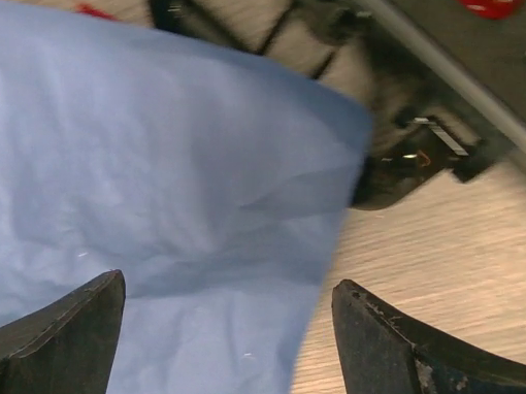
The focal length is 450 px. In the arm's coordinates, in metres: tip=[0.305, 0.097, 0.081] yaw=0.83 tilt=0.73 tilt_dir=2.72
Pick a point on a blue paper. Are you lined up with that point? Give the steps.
Blue paper: pixel (63, 145)
Going straight down, the gripper lands at: (258, 254)
Gap right in the picture ≈ -0.076 m
Gap up in the picture ≈ 0.047 m
Picture right, in the arm's axes = (cos(yaw), sin(yaw)) = (cos(0.83), sin(0.83)) = (0.675, 0.738)
Picture up, in the arm's axes = (-sin(yaw), cos(yaw)) = (-0.738, 0.675)
Move = gap right × picture right + gap up × picture up = -0.076 × (0.675, 0.738) + 0.047 × (-0.738, 0.675) = (-0.086, -0.024) m
Goal = tip + move = (0.305, 0.097) + (-0.086, -0.024) = (0.219, 0.073) m
Length of the move = √((-0.086)² + (-0.024)²) = 0.089 m
Lined up (within 0.02 m)? 0.089 ≥ 0.02, so no
